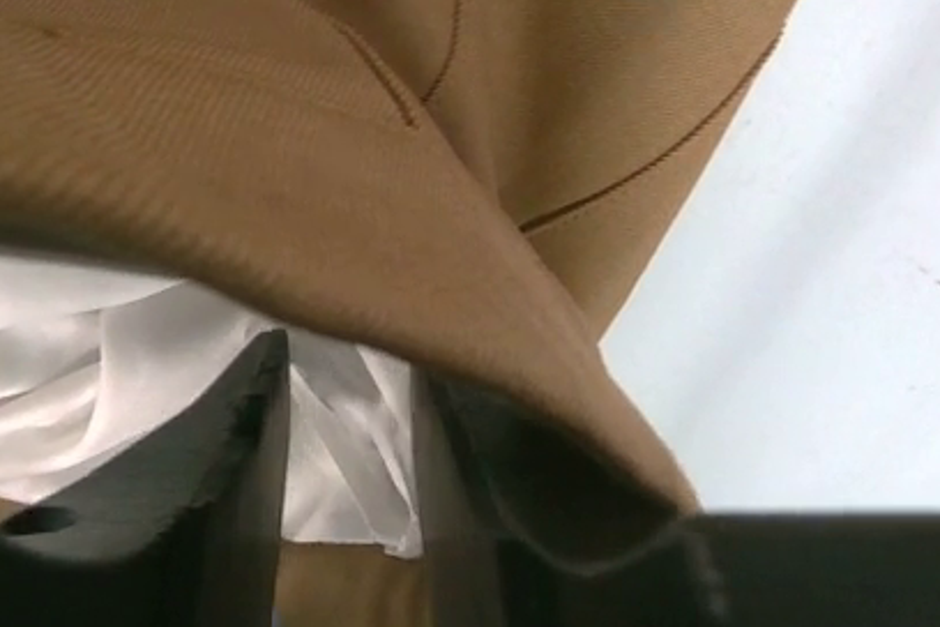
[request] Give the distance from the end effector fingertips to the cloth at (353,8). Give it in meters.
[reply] 0.054
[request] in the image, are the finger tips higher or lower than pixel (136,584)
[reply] higher
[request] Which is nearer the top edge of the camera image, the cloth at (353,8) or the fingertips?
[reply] the cloth at (353,8)
